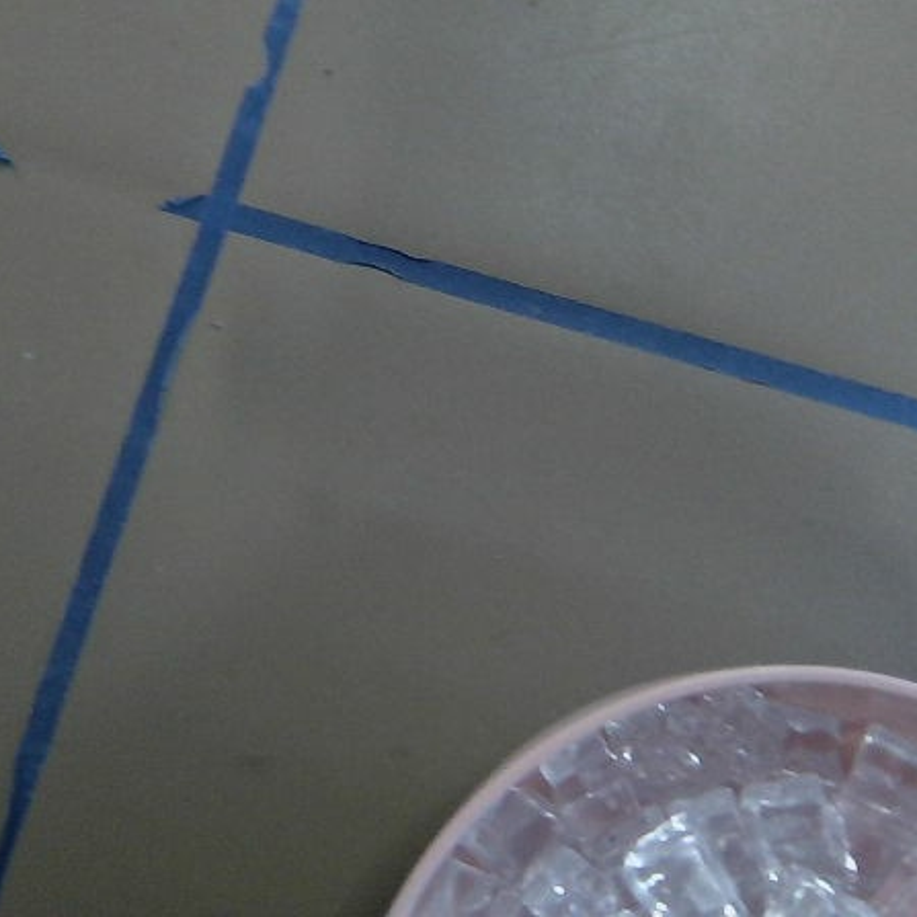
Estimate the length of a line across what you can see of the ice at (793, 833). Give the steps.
Physical span ≈ 2.2 cm
Endpoints: (765, 842), (841, 820)
Span in pixels = sqrt((841 - 765)^2 + (842 - 820)^2) = 79 px
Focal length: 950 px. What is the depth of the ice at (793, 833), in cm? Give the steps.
Distance = focal length * physical span / span in pixels = 950 * 2.2 / 79 = 26.5 cm
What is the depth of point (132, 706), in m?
0.314
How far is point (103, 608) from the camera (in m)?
0.316
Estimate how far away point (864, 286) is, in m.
0.322
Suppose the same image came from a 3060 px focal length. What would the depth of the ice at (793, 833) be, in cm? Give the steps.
Distance = focal length * physical span / span in pixels = 3060 * 2.2 / 79 = 85.2 cm
